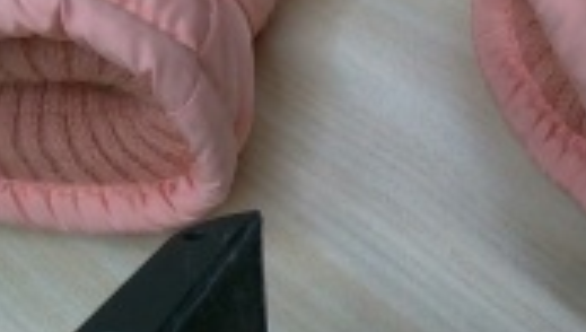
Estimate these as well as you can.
Q1. What's the camera's distance to point (8,32)? A rough figure will do.
A1. 119 mm, roughly.

Q2. What's the depth to point (5,238)? A rough figure will do.
A2. 165 mm, roughly.

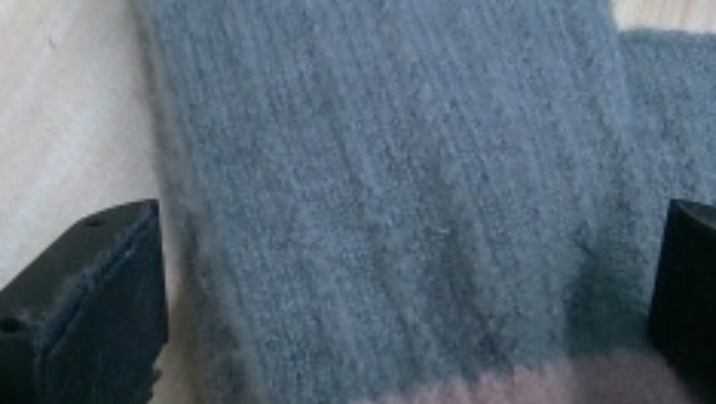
Q3. What's the camera's distance to the knit glove at (393,139)? A rough figure will do.
A3. 103 mm, roughly.

Q4. What's the depth to point (108,142)? A rough figure will do.
A4. 119 mm, roughly.

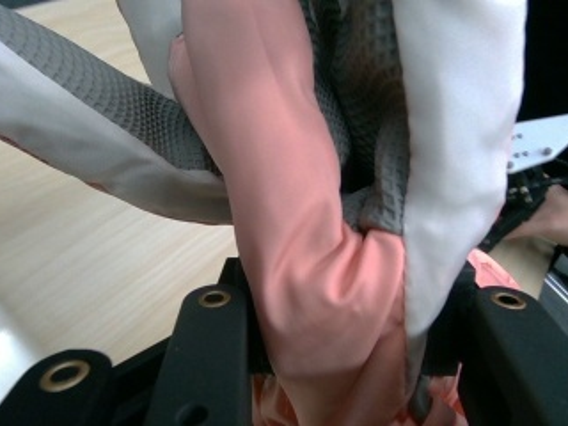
Q5. What's the camera's distance to the glove at (318,258)? A rough figure will do.
A5. 70 mm, roughly.

Q6. What's the depth to point (176,297)? A rough figure will do.
A6. 306 mm, roughly.

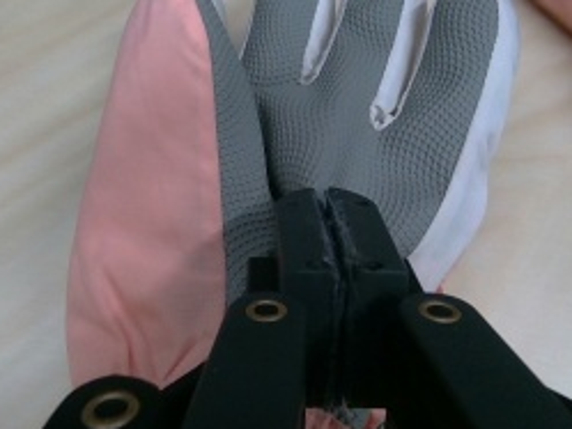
Q7. What's the camera's distance to the grey-palmed glove at (343,97)? A rough figure will do.
A7. 143 mm, roughly.

Q8. What's the depth to point (467,356)? A rough figure will do.
A8. 65 mm, roughly.

